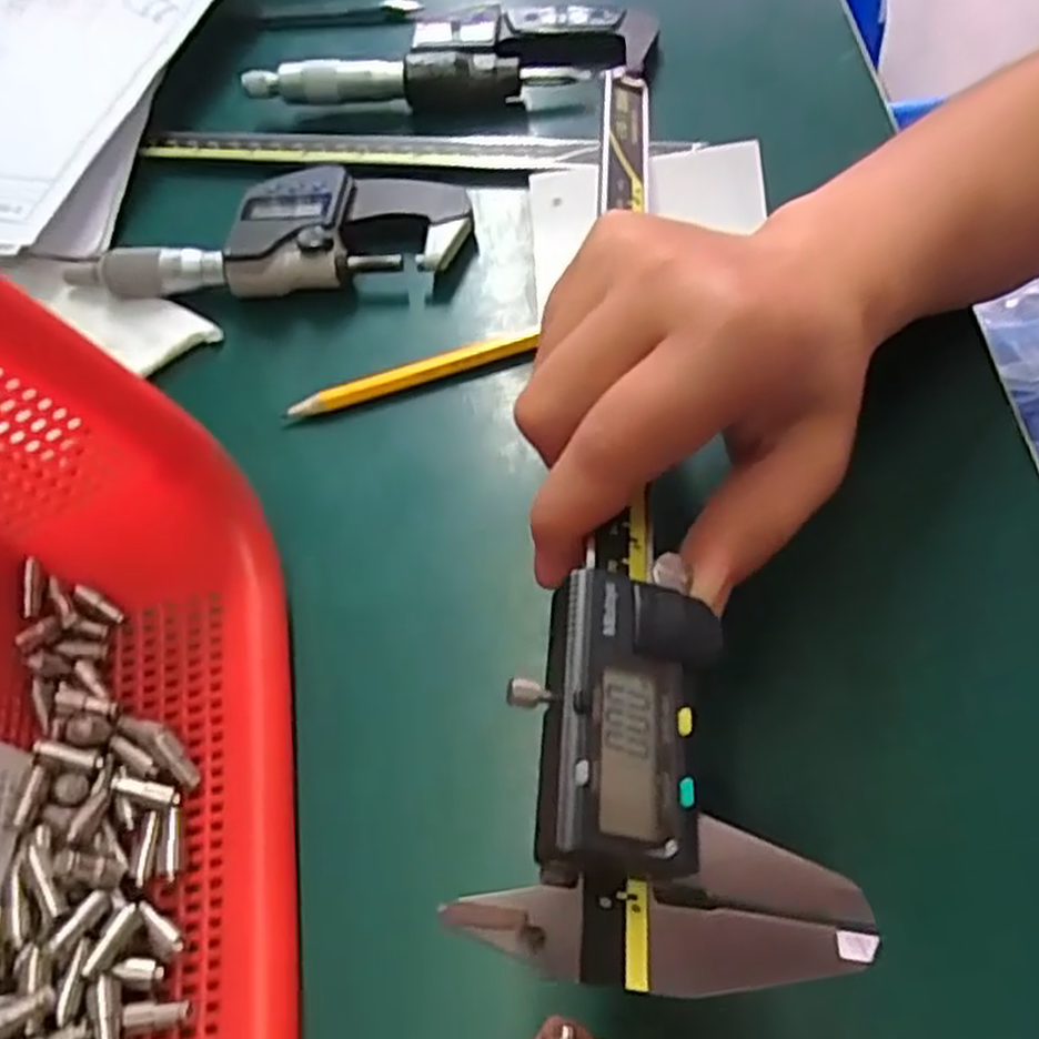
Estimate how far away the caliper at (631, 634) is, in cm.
22.2
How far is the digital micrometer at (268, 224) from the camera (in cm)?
34.4
